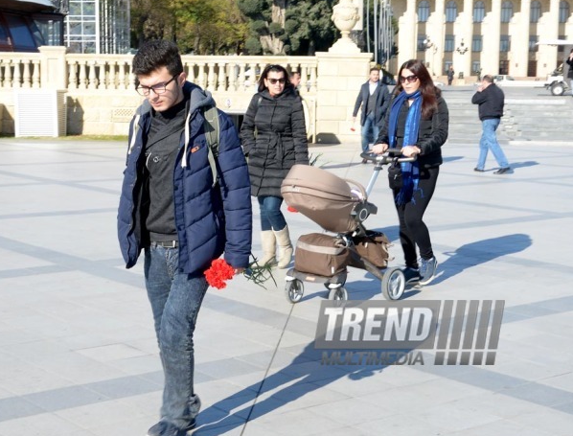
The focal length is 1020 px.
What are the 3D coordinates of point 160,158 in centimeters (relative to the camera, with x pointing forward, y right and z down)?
(453, -56, -26)

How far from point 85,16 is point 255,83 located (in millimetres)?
21931

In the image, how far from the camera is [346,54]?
77.0ft

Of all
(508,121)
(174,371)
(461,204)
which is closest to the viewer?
(174,371)

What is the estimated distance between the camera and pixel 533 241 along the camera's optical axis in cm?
1069

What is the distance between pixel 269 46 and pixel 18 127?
107 feet

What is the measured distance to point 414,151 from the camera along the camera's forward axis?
7.57 metres

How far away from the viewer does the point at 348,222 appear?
7.25 meters

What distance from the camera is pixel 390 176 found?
797 cm

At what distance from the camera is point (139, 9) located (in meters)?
62.3

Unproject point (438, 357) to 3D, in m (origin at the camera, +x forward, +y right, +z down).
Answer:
(6.25, 0.93, 0.86)

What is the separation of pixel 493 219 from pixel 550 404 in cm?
695

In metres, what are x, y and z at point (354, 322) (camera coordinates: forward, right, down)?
(7.13, 0.47, 0.73)

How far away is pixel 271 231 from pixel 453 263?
1.79m

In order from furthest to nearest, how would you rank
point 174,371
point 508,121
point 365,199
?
1. point 508,121
2. point 365,199
3. point 174,371

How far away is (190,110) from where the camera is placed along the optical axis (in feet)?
14.6

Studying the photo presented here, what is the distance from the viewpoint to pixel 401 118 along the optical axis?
7.91 m

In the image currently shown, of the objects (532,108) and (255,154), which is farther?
(532,108)

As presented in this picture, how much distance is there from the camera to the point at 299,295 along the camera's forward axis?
7.63 metres

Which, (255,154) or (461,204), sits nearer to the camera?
(255,154)

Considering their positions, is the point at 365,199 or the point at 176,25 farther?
the point at 176,25

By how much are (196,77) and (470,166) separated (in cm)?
834

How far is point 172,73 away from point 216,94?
20274 millimetres
